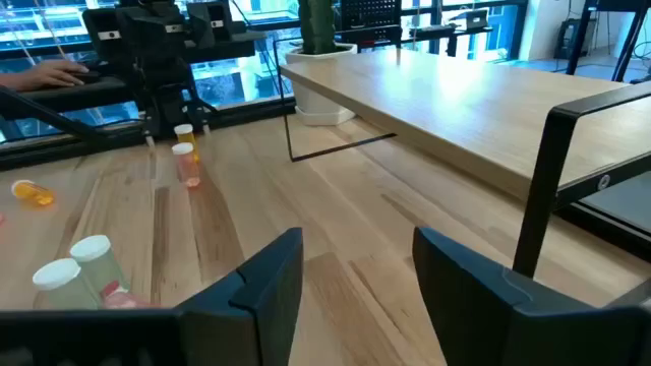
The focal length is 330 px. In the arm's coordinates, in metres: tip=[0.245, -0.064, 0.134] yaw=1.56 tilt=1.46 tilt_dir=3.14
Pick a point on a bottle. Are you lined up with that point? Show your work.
Bottle: at (181, 148)
Spot straight below the gripper: below the image
Gap right in the image ~ -0.220 m
Gap up in the image ~ 0.330 m
Image right, in the arm's axes = (cos(yaw), sin(yaw)) = (cos(1.56), sin(1.56)) = (0.011, 1.000)
Image up, in the arm's axes = (-sin(yaw), cos(yaw)) = (-1.000, 0.011)
Move = gap right * image right + gap up * image up = -0.220 * (0.011, 1.000) + 0.330 * (-1.000, 0.011) = (-0.332, -0.216) m
Goal = tip + move = (0.245, -0.064) + (-0.332, -0.216) = (-0.087, -0.280) m
Length of the move = sqrt((-0.332)**2 + (-0.216)**2) = 0.396 m
Lined up (within 0.02 m)? 0.396 >= 0.02, so no
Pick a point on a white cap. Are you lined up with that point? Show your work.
White cap: at (59, 270)
Spot straight below the gripper: below the image
Gap right in the image ~ -0.219 m
Gap up in the image ~ 0.098 m
Image right, in the arm's axes = (cos(yaw), sin(yaw)) = (cos(1.56), sin(1.56)) = (0.011, 1.000)
Image up, in the arm's axes = (-sin(yaw), cos(yaw)) = (-1.000, 0.011)
Move = gap right * image right + gap up * image up = -0.219 * (0.011, 1.000) + 0.098 * (-1.000, 0.011) = (-0.100, -0.218) m
Goal = tip + move = (0.245, -0.064) + (-0.100, -0.218) = (0.145, -0.282) m
Length of the move = sqrt((-0.100)**2 + (-0.218)**2) = 0.240 m
Lined up (within 0.02 m)? 0.240 >= 0.02, so no
